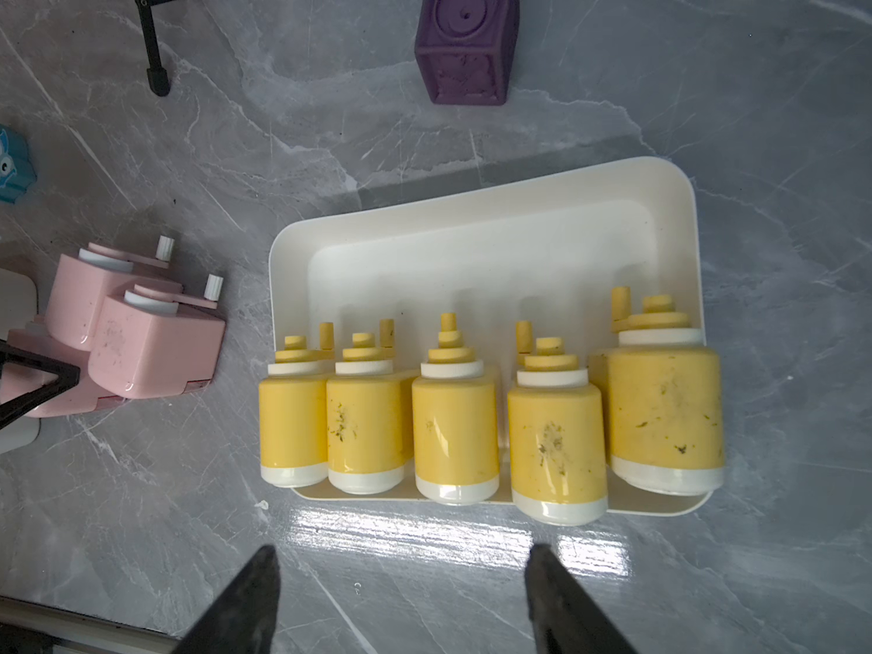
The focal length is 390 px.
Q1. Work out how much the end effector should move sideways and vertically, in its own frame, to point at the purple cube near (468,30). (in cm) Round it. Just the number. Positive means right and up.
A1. [+4, +14]

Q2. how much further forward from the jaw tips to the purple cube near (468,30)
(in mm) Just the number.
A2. 228

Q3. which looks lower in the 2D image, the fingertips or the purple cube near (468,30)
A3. the fingertips

